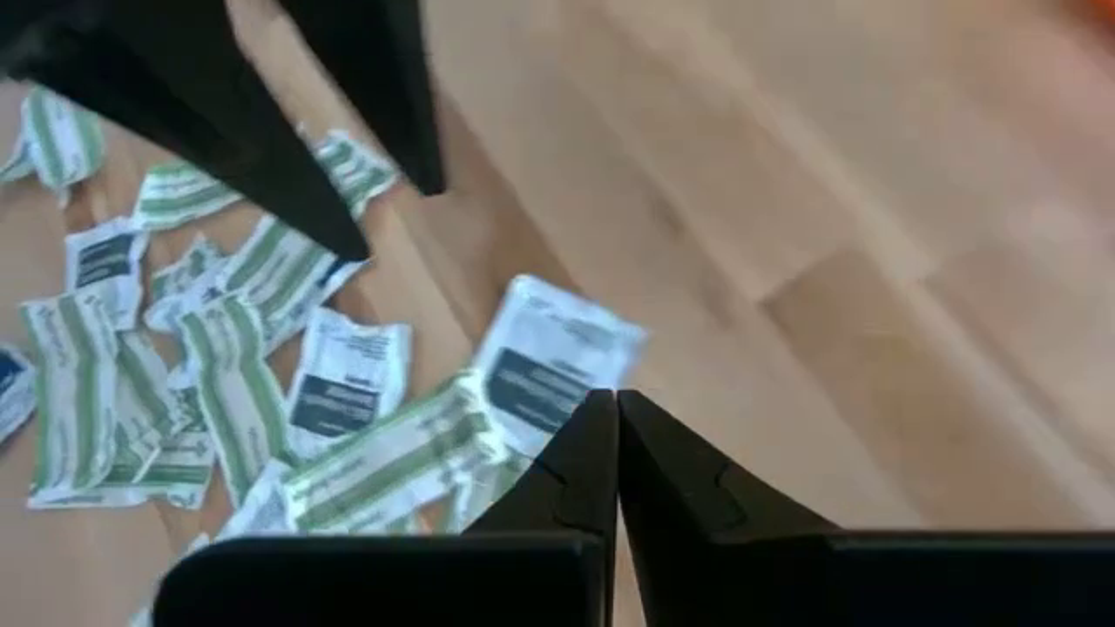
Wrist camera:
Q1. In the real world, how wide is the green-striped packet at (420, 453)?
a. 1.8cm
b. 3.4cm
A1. b

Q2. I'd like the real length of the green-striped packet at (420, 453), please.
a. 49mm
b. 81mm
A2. b

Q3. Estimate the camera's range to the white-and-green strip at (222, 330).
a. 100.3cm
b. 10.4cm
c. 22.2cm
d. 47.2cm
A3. c

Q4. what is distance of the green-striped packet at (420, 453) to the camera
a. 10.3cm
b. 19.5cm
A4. b

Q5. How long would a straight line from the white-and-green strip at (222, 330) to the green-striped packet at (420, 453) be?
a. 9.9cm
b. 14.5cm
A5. a

